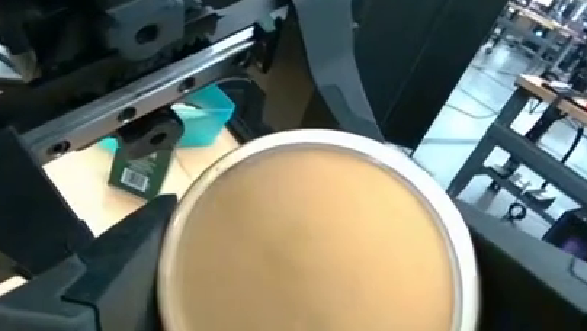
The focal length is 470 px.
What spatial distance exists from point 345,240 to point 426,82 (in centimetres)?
280.9

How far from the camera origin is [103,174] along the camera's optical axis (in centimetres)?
52.2

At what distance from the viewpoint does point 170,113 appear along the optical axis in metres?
0.16

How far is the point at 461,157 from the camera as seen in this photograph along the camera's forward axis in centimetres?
348.8

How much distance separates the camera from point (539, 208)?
2727 mm

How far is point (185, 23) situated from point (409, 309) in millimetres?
95

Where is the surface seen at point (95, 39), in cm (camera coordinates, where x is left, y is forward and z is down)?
(5.3, 11.9, -3.3)

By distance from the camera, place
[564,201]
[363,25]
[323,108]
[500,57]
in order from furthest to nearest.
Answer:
1. [500,57]
2. [564,201]
3. [363,25]
4. [323,108]

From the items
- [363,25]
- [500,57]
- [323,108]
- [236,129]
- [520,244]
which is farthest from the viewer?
[500,57]

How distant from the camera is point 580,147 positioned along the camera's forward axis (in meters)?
3.02

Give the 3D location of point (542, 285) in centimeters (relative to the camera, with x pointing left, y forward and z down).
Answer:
(-3.9, 7.6, 1.8)

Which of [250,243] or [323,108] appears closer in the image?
[250,243]

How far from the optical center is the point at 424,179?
0.09 meters

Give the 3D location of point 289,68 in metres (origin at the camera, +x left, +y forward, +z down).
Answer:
(0.001, 0.140, -0.029)

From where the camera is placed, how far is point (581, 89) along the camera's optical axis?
2.62 metres

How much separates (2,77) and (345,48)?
0.57 metres

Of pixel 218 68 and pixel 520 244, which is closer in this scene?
pixel 520 244

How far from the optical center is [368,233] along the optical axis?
0.09m

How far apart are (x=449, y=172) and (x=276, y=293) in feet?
10.70

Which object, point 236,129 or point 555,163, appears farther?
point 555,163

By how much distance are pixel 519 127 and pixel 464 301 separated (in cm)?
312.3

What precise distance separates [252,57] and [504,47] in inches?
193.25

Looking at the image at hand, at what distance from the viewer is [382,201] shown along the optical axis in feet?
0.31
